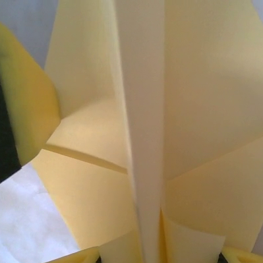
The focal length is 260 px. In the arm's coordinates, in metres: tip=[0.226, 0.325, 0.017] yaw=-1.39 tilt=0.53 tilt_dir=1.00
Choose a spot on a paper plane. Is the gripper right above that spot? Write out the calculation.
Paper plane: at (213, 99)
Going straight down, the gripper lands at: (161, 258)
Offset right in the image ≈ 0.016 m
Offset up in the image ≈ 0.056 m
Image right, in the arm's axes = (cos(yaw), sin(yaw)) = (cos(-1.39), sin(-1.39)) = (0.180, -0.984)
Image up, in the arm's axes = (-sin(yaw), cos(yaw)) = (0.984, 0.180)
Move = offset right · image right + offset up · image up = 0.016 · (0.180, -0.984) + 0.056 · (0.984, 0.180) = (0.058, -0.006) m
Goal = tip + move = (0.226, 0.325) + (0.058, -0.006) = (0.284, 0.319) m
Length of the move = √(0.058² + (-0.006)²) = 0.058 m
Lined up (within 0.02 m)? 0.058 ≥ 0.02, so no
